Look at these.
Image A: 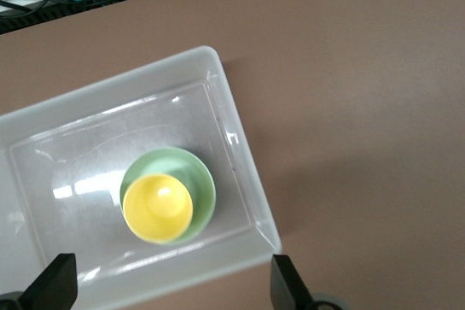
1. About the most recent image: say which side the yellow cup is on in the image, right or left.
Left
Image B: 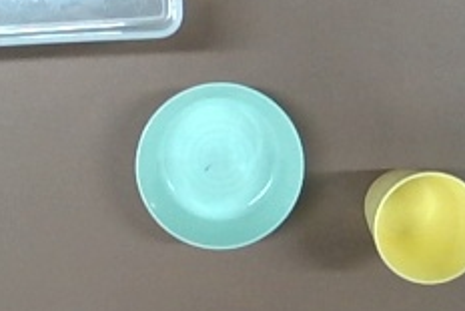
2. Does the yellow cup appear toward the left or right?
Right
